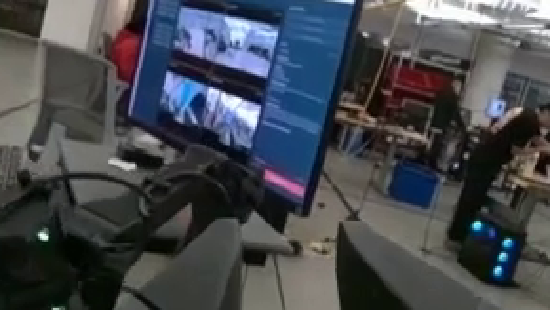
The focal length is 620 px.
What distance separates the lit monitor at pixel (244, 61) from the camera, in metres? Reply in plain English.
The picture puts the lit monitor at pixel (244, 61) at a depth of 1.27 metres.
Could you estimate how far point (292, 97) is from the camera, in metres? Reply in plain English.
The camera sees point (292, 97) at a depth of 1.16 metres.
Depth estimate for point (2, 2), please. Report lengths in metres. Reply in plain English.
Point (2, 2) has a depth from the camera of 5.15 metres.
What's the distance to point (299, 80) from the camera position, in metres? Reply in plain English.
Point (299, 80) lies at roughly 1.15 metres from the camera.
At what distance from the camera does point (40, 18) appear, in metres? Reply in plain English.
The camera's distance to point (40, 18) comes out to 5.22 metres.
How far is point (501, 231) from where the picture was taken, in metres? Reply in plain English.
Relative to the camera, point (501, 231) sits at a depth of 4.99 metres.
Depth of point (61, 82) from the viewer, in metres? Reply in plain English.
In this image, the depth of point (61, 82) is roughly 2.77 metres.
